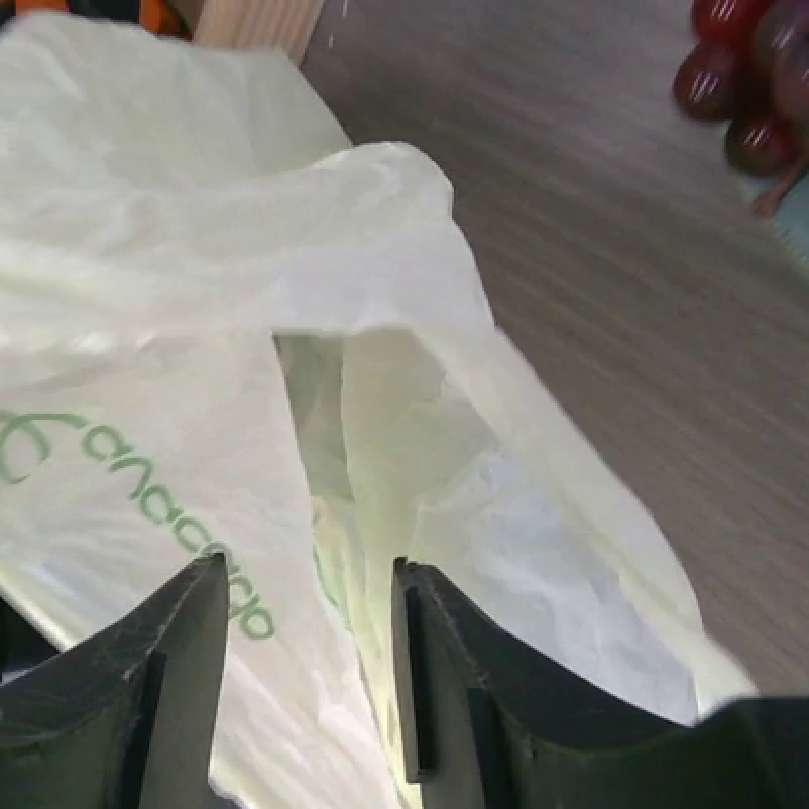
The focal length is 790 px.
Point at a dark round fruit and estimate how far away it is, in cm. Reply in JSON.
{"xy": [707, 85], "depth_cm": 20.3}
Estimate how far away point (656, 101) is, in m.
0.268
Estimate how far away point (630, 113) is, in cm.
27.4
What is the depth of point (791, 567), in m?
0.243
